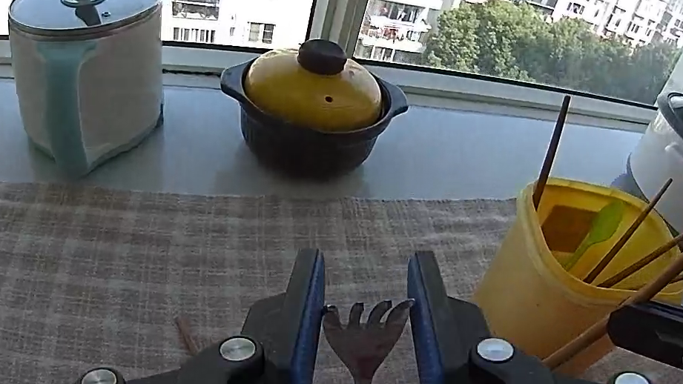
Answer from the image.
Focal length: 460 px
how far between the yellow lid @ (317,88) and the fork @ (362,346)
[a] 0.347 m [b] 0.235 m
a

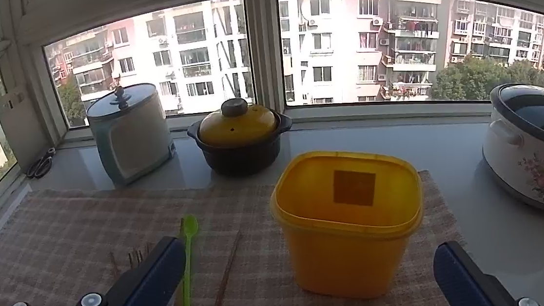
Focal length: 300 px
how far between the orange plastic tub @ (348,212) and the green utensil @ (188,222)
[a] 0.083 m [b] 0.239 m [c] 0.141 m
b

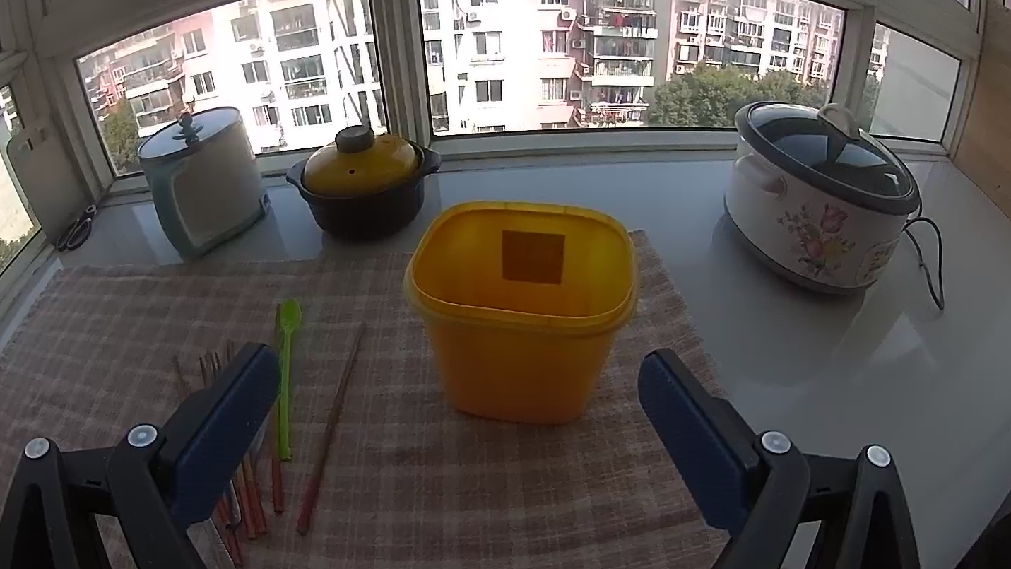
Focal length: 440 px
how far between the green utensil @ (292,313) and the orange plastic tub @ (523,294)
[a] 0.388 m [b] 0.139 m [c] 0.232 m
c

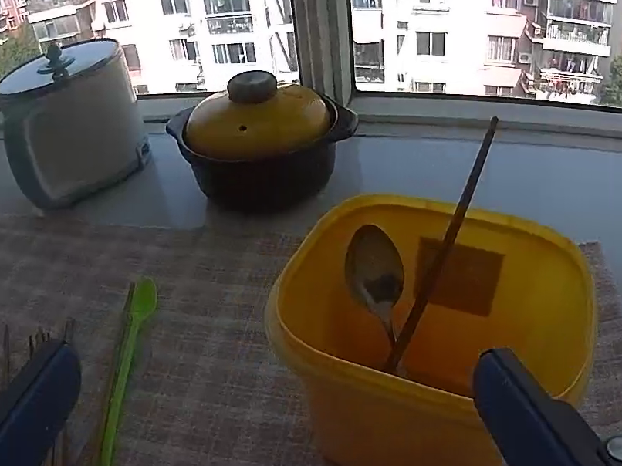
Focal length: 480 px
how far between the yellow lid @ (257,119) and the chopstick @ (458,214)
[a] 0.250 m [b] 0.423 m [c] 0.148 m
a

